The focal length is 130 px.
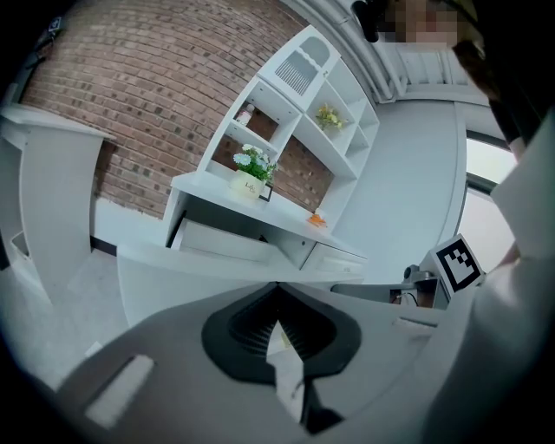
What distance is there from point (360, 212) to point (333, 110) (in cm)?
94.8

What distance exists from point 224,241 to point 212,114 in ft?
2.54

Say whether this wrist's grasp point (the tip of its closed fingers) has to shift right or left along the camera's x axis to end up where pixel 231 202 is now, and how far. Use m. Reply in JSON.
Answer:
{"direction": "left", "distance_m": 0.089}

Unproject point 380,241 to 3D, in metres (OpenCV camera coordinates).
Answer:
(0.923, 0.197, 0.983)

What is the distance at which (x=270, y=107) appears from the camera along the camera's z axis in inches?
23.70

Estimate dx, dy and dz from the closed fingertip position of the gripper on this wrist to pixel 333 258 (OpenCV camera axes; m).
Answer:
(0.212, 0.100, 0.364)

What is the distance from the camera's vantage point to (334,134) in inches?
33.96

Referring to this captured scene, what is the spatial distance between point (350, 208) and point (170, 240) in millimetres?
1450

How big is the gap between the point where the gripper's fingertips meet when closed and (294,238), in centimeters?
36.5

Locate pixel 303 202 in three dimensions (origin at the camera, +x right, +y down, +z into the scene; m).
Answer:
(0.247, -0.160, 1.204)

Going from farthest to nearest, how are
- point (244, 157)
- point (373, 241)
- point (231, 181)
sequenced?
point (373, 241)
point (231, 181)
point (244, 157)

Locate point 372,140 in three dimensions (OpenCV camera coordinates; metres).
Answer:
(0.856, -0.705, 0.914)

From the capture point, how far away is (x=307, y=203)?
1236 mm

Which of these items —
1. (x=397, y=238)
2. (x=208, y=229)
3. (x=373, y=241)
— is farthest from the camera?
(x=373, y=241)

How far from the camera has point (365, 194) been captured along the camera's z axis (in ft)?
3.90

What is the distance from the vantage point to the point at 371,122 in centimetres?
91.3

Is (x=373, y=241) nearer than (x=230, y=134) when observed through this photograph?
No

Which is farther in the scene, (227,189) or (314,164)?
(314,164)

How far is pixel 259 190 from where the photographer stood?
509 millimetres

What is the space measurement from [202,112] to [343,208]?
120.4 centimetres

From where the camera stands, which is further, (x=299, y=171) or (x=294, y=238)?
(x=299, y=171)

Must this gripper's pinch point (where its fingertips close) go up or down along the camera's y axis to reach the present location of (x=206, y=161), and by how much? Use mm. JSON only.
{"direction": "up", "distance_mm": 286}

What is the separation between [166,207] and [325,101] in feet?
3.51

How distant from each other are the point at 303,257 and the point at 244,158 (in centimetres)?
38.1

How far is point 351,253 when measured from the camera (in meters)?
0.56

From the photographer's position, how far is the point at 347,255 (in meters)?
0.53

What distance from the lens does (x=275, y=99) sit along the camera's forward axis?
51.5cm
